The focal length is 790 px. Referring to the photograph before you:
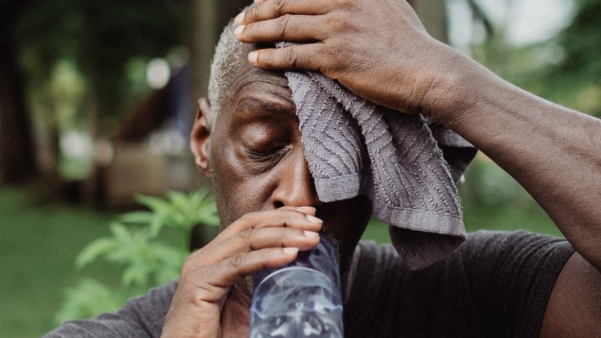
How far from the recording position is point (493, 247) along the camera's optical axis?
2019 mm

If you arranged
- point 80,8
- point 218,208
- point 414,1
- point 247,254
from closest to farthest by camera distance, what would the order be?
point 247,254 → point 218,208 → point 414,1 → point 80,8

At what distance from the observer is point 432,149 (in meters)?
1.66

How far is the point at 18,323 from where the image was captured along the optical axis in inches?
301

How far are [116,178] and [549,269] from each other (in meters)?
16.0

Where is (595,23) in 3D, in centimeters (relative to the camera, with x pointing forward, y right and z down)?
(866, 328, -162)

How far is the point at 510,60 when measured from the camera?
28.1 meters

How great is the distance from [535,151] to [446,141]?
0.91 feet

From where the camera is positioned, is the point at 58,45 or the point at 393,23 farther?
the point at 58,45

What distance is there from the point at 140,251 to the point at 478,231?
126 cm

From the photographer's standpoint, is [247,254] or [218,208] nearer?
[247,254]

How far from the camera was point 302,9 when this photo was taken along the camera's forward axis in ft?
5.22

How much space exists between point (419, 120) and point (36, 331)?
6501mm

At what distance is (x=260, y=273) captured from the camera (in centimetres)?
149

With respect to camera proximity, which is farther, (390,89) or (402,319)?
(402,319)

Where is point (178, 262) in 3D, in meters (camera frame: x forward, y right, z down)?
(2.91, -0.44, 0.34)

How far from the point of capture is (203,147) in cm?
203

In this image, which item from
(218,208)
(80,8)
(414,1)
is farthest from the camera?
(80,8)

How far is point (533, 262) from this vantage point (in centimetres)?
189

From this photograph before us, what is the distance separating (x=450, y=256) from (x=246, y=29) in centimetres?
80

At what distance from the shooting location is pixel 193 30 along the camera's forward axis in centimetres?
677

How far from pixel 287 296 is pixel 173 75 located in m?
18.0

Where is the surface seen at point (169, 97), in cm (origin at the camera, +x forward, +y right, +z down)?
(1966, -323, -176)
